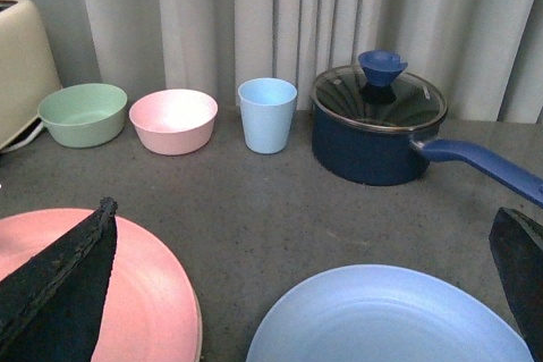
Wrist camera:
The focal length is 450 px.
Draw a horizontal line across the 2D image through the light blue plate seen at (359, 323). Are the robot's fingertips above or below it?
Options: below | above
above
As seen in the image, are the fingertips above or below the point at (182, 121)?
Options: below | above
below
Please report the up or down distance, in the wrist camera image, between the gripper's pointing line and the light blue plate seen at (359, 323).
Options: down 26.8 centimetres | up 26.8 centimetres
down 26.8 centimetres
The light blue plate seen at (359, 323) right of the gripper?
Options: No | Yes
Yes
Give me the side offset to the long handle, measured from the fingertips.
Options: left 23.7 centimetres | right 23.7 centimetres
right 23.7 centimetres
